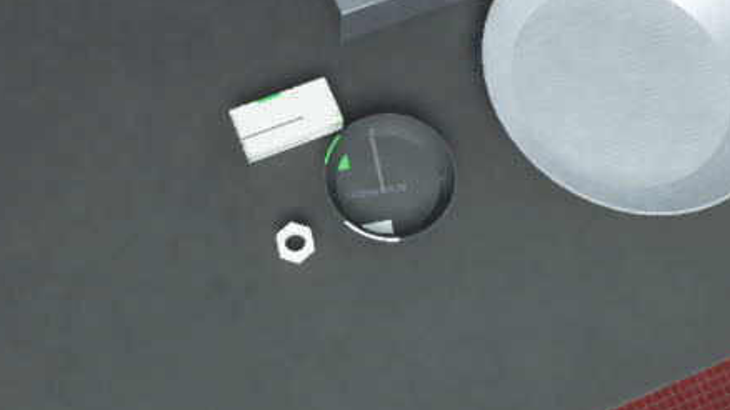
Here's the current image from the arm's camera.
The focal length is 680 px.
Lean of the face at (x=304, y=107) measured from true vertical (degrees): 90 degrees
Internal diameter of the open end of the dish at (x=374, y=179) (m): 0.075 meters
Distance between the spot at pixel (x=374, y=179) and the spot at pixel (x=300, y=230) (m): 0.055 meters
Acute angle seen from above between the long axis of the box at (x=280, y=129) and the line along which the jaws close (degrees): 23 degrees
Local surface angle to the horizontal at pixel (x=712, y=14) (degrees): 46 degrees
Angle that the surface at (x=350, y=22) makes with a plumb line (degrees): 0 degrees
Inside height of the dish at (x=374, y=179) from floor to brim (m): 0.015 meters
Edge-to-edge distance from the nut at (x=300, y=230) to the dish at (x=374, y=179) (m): 0.018 meters
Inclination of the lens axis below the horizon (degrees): 73 degrees
